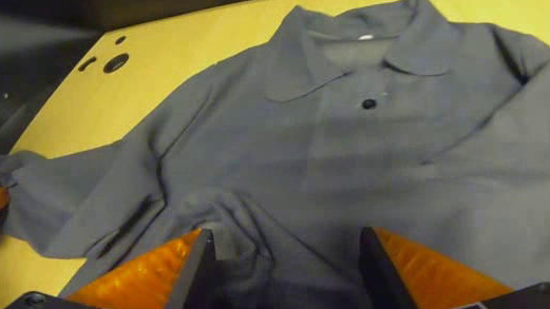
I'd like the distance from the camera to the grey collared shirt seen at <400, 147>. The depth is 25.7 cm.
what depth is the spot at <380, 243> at About 13.3 cm from the camera.
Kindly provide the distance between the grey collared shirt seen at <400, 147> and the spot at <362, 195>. It's about 5.6 cm.
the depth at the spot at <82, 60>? Roughly 57.8 cm.
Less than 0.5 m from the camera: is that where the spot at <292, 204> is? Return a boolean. True
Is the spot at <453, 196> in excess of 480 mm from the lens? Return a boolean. False
